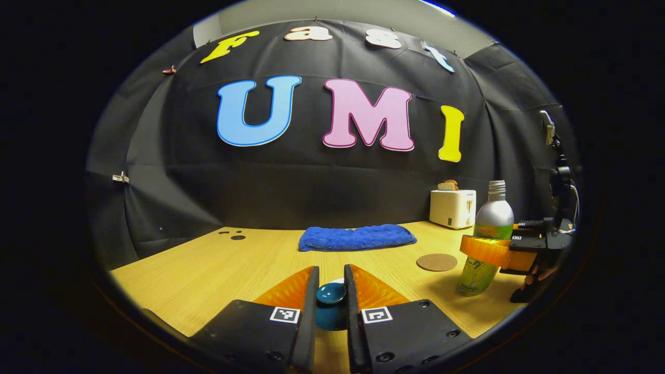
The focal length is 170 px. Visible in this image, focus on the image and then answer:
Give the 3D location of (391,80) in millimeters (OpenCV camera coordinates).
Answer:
(257, -541, 532)

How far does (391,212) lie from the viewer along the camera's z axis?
0.649 meters

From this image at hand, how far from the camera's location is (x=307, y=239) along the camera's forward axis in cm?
45.7

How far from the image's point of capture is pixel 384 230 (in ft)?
1.754

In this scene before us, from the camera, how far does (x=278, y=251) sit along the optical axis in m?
0.424

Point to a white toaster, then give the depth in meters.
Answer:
(452, 208), 0.510 meters

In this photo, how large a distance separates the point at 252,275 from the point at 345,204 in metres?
0.433

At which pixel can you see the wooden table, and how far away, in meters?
(208, 270), 0.245 meters

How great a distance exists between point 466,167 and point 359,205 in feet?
1.963

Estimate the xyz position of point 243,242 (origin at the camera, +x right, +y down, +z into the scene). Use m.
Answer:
(-0.293, 0.191, 0.475)

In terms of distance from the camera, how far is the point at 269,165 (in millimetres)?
559

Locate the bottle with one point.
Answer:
(493, 213)

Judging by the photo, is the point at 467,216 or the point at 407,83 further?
the point at 407,83

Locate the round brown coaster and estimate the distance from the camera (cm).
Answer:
[437, 262], 28.1 cm

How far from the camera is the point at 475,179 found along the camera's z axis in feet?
2.091

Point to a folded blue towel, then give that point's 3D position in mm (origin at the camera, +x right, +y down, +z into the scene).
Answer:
[357,237], at (77, 157, 477)

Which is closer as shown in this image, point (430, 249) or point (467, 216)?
point (430, 249)

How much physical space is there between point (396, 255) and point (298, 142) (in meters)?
0.506

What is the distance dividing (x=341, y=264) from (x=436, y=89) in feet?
3.024

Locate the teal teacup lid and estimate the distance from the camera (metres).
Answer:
(331, 294), 0.100 metres

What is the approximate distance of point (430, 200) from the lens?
65.6 cm

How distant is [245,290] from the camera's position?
8.29 inches

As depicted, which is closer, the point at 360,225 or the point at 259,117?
the point at 259,117
